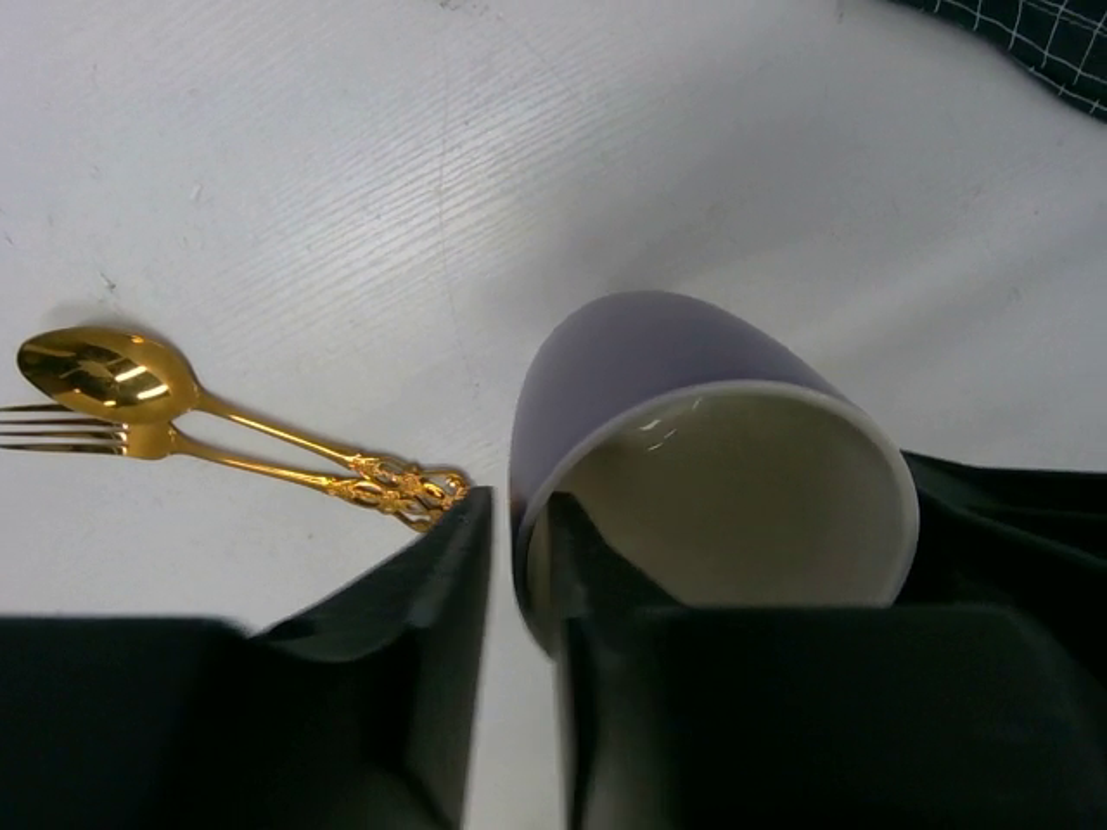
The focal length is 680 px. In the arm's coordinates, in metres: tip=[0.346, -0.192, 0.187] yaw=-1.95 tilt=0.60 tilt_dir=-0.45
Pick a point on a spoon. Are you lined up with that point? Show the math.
Spoon: pixel (104, 372)
Going straight down, the gripper lands at: (521, 503)
Gap right in the image ≈ -0.175 m
Gap up in the image ≈ 0.000 m
Image right, in the arm's axes = (cos(yaw), sin(yaw)) = (cos(-1.95), sin(-1.95)) = (-0.370, -0.929)
Image up, in the arm's axes = (-sin(yaw), cos(yaw)) = (0.929, -0.370)
Move = gap right × image right + gap up × image up = -0.175 × (-0.370, -0.929) + 0.000 × (0.929, -0.370) = (0.065, 0.163) m
Goal = tip + move = (0.346, -0.192) + (0.065, 0.163) = (0.411, -0.029) m
Distance to move = √(0.065² + 0.163²) = 0.175 m
Lined up (within 0.02 m)? 0.175 ≥ 0.02, so no
